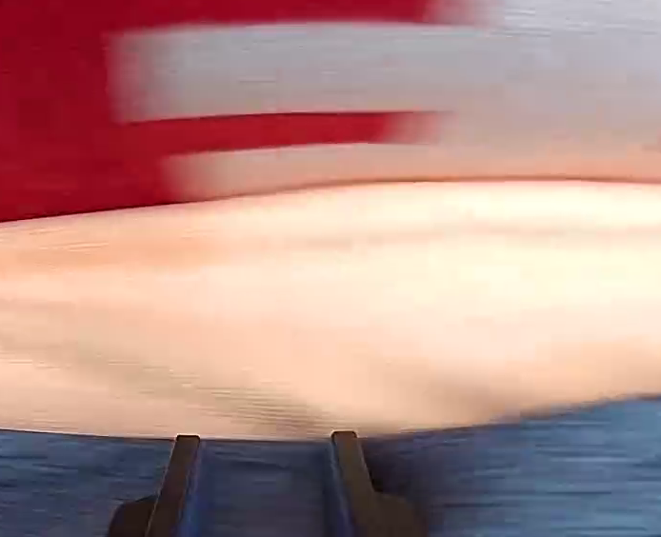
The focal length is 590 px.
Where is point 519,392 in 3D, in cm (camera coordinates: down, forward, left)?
(3.0, 13.7, -4.7)

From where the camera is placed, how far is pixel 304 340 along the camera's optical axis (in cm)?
13.7

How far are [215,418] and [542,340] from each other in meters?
0.08

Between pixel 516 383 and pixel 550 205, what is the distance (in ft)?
0.15

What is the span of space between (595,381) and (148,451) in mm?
114

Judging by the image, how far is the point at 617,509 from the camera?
12.7 cm

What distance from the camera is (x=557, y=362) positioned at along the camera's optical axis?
0.451ft

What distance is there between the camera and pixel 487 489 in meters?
0.13

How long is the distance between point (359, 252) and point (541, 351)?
0.05 meters

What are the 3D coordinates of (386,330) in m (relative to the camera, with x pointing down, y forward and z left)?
(0.015, 0.137, -0.013)

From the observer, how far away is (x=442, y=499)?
128 millimetres

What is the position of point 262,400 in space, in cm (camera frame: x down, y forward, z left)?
(3.1, 13.6, 1.6)

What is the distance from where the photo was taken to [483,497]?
12.8cm

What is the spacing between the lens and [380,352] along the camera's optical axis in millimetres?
137

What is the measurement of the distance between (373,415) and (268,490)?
0.03 m

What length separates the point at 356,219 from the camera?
0.452ft

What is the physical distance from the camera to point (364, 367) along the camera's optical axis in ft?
0.45

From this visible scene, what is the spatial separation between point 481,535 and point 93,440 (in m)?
0.10
